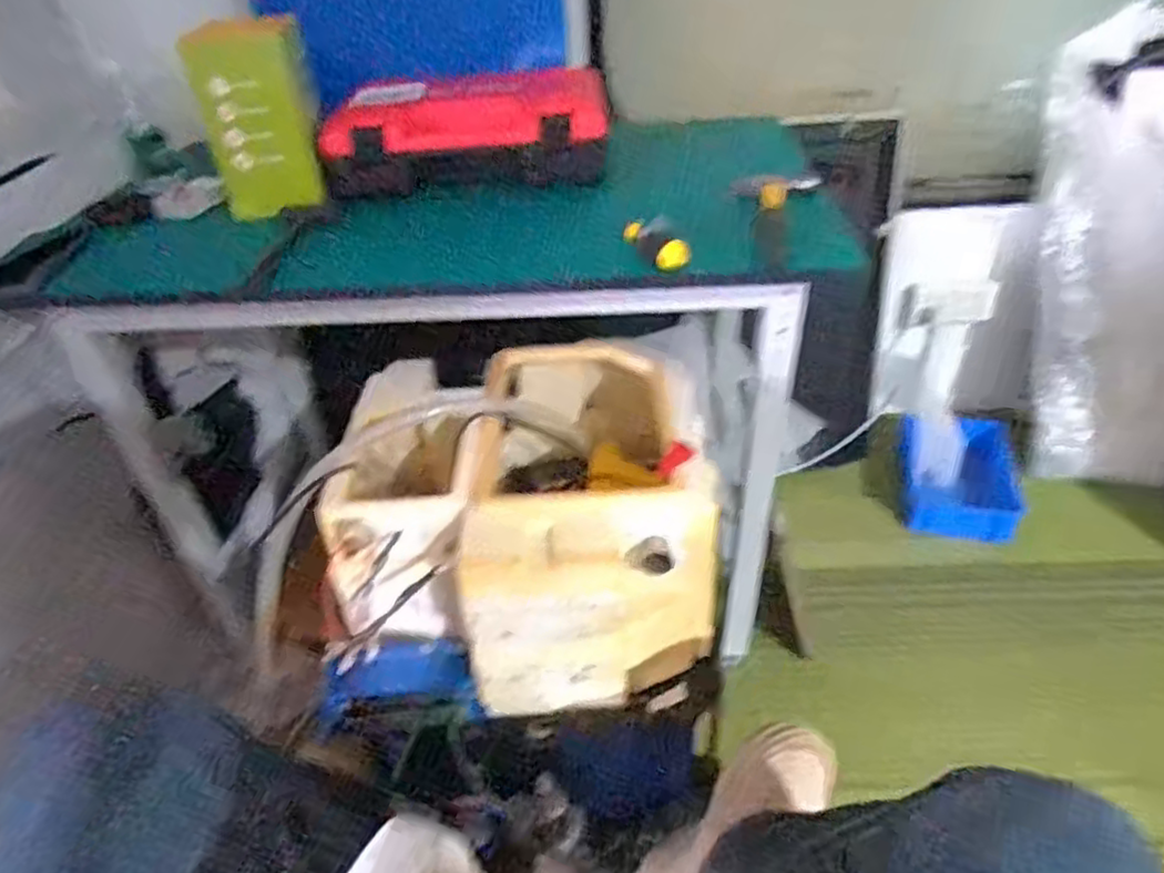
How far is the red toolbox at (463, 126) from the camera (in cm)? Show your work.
Opposite edges: (318, 142), (610, 122)
Actual span: about 39.8 cm
Apparent span = sqrt((610 - 318)^2 + (142 - 122)^2) = 293 px
Focal length: about 740 px
Distance = focal length * actual span / apparent span = 740 * 39.8 / 293 = 100.5 cm
